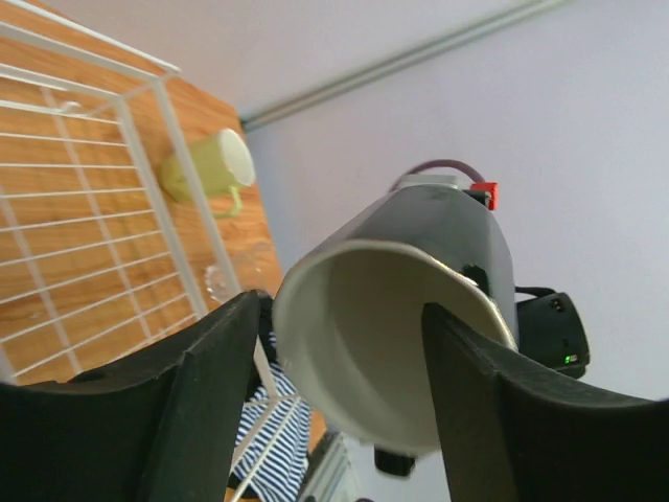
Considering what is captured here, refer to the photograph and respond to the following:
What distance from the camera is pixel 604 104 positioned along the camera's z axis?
2.399 feet

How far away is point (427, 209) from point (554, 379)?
9.8 cm

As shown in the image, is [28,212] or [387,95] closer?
[28,212]

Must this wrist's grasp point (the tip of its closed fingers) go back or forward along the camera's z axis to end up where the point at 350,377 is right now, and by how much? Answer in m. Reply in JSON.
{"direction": "forward", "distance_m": 0.022}

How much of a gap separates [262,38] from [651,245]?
76.3cm

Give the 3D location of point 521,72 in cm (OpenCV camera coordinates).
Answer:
(34.2, -34.5, 76.8)

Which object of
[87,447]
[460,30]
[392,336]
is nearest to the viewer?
[87,447]

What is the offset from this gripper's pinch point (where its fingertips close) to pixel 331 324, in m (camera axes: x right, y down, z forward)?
(-0.003, 0.011, 0.025)

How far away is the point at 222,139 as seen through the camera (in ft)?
1.754

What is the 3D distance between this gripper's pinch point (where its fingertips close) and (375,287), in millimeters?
32

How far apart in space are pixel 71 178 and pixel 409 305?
1.350 ft

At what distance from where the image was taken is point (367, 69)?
2.742 ft

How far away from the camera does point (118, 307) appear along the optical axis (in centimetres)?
42.8

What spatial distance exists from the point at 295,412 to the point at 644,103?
809mm

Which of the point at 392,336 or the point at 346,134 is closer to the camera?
the point at 392,336

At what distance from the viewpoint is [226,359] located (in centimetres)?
11.0

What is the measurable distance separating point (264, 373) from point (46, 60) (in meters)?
0.430

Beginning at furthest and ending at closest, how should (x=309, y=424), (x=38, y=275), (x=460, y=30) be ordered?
(x=460, y=30) → (x=309, y=424) → (x=38, y=275)

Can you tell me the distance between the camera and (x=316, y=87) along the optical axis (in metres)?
0.861

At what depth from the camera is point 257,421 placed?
0.454 metres

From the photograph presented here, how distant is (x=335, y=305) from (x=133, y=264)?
0.365m

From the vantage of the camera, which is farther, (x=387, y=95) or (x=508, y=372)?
(x=387, y=95)

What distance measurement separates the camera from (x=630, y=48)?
0.713 meters

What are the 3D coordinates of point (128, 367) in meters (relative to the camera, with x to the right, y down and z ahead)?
(-0.042, 0.022, 0.079)

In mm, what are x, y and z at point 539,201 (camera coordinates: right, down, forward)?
(378, -101, 772)

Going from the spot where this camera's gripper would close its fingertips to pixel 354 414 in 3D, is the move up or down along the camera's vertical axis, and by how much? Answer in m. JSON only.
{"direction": "down", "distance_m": 0.045}

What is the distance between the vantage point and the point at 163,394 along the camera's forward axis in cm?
7.2
